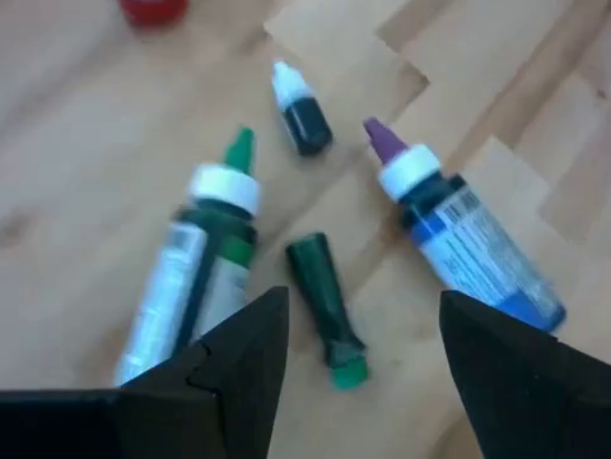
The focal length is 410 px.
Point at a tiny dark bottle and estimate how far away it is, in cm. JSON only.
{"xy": [312, 134], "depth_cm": 18.9}
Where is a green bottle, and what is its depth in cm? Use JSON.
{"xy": [195, 291], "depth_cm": 14.6}
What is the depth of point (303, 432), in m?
0.170
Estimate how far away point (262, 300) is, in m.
0.096
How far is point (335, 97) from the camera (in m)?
0.214
